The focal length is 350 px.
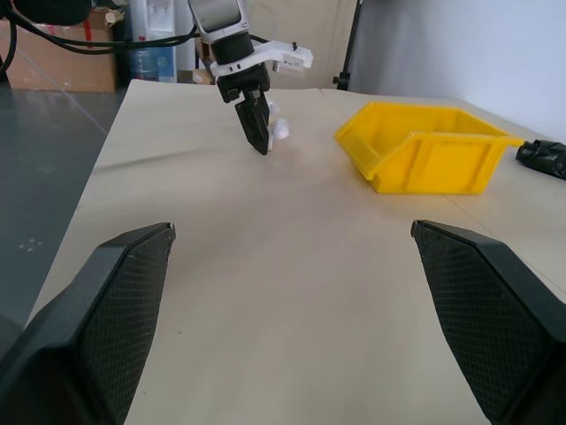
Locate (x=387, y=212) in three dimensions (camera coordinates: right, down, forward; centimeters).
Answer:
(11.9, 0.1, 37.7)

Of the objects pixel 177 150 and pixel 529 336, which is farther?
pixel 177 150

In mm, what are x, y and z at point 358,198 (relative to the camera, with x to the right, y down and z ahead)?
(91, -14, 395)

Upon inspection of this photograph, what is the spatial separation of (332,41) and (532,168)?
2.530 ft

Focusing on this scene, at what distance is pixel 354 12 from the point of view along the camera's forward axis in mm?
1070

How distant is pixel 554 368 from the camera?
5.6cm

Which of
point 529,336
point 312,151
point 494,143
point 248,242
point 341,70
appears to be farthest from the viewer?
point 341,70

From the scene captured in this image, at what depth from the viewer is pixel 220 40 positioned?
36.9 centimetres

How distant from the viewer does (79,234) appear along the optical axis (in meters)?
0.289

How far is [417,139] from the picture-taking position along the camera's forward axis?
14.48 inches

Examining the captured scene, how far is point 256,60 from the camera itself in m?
0.391

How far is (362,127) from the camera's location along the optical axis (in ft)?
1.527

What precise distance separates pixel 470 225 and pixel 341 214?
14.5cm

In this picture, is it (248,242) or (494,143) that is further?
(494,143)

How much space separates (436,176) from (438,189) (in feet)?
0.069

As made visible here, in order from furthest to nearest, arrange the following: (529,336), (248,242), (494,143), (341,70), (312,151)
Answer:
(341,70)
(312,151)
(494,143)
(248,242)
(529,336)

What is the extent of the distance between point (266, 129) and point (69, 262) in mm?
264

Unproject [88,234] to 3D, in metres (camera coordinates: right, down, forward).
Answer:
(-0.159, 0.019, 0.291)

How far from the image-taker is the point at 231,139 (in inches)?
19.44

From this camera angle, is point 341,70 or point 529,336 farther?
point 341,70

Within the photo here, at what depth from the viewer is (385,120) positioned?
47.0cm

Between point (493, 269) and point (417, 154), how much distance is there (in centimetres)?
33.5

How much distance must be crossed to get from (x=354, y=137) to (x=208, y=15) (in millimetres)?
217
